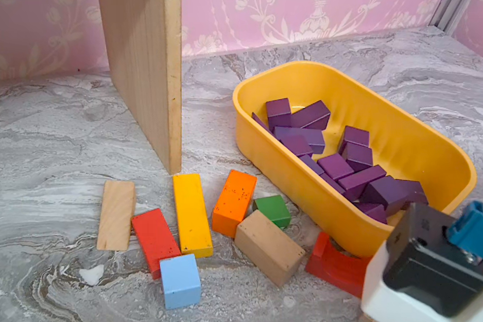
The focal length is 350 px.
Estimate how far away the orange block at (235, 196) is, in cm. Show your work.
Real size ≈ 6.4 cm
Edges: (220, 233), (246, 173)
Apparent size = √((246 - 220)² + (233 - 173)²) = 65 px
Depth = focal length × real size / apparent size = 350 × 6.4 / 65 = 34.5 cm
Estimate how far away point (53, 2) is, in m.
0.47
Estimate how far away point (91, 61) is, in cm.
54.5
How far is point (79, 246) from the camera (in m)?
0.33
